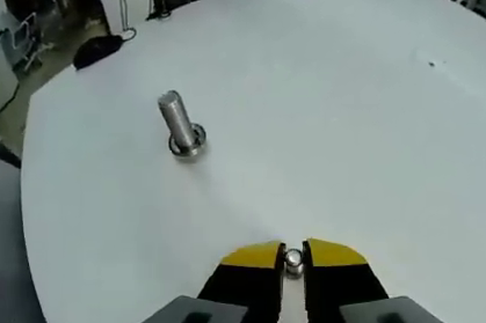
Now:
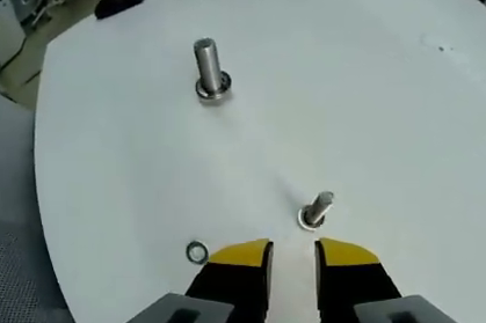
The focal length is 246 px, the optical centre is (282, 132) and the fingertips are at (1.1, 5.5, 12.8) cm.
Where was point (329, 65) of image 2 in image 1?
[314, 101]
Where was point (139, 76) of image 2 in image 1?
[114, 133]
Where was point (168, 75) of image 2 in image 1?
[143, 131]
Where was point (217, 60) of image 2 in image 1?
[186, 114]
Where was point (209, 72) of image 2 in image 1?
[179, 128]
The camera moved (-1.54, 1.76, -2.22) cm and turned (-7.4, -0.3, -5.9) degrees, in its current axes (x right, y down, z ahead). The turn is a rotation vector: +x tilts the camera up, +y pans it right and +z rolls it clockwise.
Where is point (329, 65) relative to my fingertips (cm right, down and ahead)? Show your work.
In image 1: (314, 101)
Lens distortion: small
Corrected for the turn = (314, 101) rotated by (7.4, 0.3, 5.9) degrees = (321, 72)
Disparity in x = 321 - 329 = -8 px, too small to triangulate
Depth ~ 27.4 cm
Right of the camera ~ 5.5 cm
Down from the camera ~ -7.8 cm
Offset = (right, down, depth) - fingertips = (5.5, -7.8, 27.4) - (1.1, 5.5, 12.8) = (4.4, -13.3, 14.6) cm
Between the fingers? no
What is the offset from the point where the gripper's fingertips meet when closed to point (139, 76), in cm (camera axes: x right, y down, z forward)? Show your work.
In image 1: (114, 133)
Lens distortion: too large to triangulate
Depth ~ 25.0 cm
Right of the camera ~ -16.8 cm
Down from the camera ~ -6.6 cm
Offset = (right, down, depth) - fingertips = (-16.8, -6.6, 25.0) - (1.1, 5.5, 12.8) = (-17.9, -12.1, 12.2) cm
Between the fingers? no
